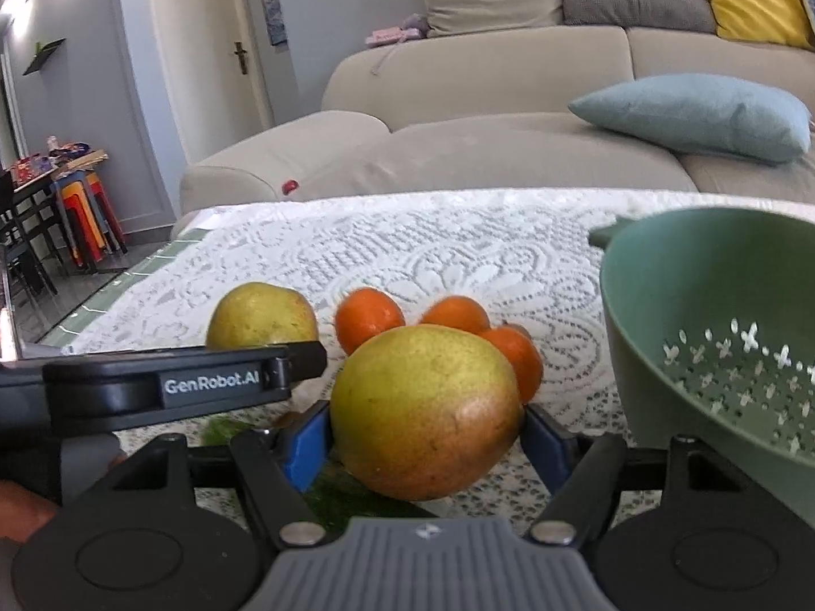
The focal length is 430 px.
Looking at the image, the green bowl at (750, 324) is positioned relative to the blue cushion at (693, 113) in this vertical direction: down.
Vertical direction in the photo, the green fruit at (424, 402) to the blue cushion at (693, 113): up.
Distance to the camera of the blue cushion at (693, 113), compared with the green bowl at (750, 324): farther.
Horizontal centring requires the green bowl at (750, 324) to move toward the left.
